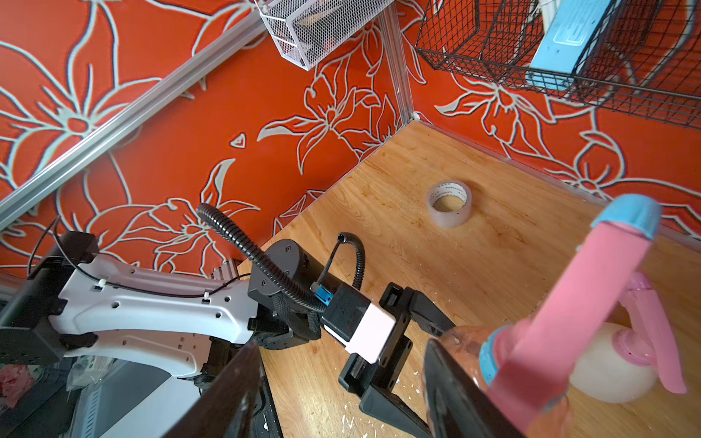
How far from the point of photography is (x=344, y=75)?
67.1cm

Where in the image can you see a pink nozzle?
(661, 352)

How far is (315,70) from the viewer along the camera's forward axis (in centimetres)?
62.7

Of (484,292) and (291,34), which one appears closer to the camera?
(291,34)

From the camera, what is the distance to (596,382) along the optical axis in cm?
29.9

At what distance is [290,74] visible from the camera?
0.601 m

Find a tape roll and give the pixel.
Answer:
(449,205)

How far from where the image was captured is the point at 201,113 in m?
0.548

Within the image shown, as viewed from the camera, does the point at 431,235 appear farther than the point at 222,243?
No

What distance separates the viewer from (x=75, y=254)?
240 millimetres

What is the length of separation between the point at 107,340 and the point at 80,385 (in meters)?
0.700

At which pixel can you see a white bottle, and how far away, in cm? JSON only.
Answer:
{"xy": [607, 371], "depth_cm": 27.3}

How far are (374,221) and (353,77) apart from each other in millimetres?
380

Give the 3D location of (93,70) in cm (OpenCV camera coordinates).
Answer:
(-44.2, -23.6, 43.2)

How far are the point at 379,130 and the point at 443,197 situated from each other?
349 mm

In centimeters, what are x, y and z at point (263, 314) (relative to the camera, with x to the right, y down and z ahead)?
(-9.4, 11.2, 29.0)

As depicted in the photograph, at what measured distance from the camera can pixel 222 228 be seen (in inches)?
6.90

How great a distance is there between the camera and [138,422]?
582 millimetres

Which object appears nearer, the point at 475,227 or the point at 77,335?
the point at 77,335

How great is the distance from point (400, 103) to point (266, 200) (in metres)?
0.520
